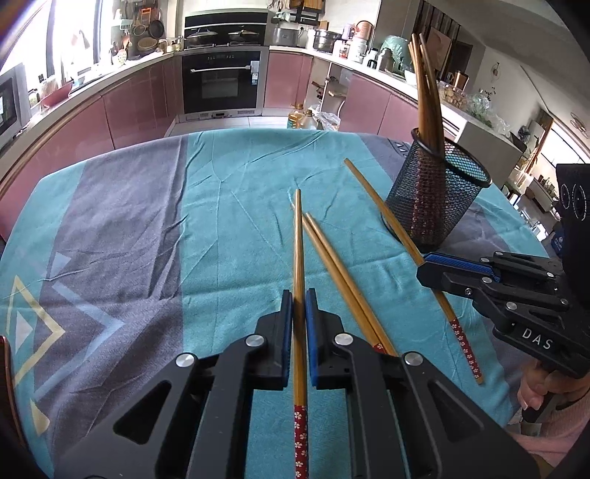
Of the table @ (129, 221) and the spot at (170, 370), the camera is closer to the spot at (170, 370).
